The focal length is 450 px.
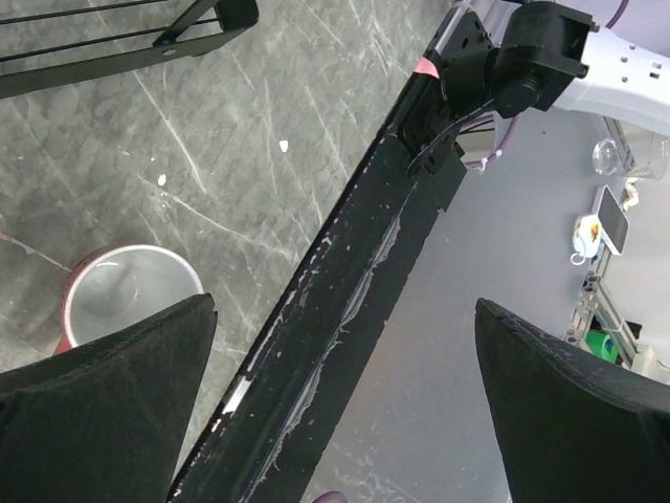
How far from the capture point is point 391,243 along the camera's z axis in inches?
18.34

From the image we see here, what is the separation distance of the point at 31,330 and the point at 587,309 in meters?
0.81

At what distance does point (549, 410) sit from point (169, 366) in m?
0.09

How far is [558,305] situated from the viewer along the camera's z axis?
2.314 feet

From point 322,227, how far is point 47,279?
22.1cm

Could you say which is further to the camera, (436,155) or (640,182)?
(640,182)

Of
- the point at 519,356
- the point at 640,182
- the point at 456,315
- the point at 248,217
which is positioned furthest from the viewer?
the point at 640,182

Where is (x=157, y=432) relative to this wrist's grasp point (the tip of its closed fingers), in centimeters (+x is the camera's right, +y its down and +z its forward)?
(-4.6, 2.5, -3.8)

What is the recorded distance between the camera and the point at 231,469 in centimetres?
37.5

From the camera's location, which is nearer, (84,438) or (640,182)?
(84,438)

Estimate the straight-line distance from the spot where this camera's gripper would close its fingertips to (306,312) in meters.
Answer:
0.27

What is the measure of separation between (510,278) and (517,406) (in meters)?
0.55

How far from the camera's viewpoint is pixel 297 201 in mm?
401

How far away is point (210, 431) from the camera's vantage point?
0.36 m

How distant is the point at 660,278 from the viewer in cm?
90.5

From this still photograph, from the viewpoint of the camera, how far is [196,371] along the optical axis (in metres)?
0.14

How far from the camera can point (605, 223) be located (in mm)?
786

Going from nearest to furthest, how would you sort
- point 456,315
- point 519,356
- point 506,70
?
point 519,356 → point 506,70 → point 456,315

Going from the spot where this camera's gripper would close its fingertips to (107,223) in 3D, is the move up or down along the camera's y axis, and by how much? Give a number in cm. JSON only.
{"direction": "up", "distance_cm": 3.7}

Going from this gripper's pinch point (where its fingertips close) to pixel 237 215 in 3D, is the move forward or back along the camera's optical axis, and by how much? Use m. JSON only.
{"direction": "forward", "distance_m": 0.217}

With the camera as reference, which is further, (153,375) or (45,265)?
(45,265)

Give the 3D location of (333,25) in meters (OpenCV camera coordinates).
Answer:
(-0.001, -0.206, 0.413)

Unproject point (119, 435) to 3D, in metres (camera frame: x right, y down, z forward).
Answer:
(-0.044, 0.038, 0.094)

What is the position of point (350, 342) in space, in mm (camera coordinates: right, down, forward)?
(16, 88, 440)

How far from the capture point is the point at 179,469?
35.3 cm

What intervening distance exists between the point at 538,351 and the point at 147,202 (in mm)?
296

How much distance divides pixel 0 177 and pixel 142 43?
127mm
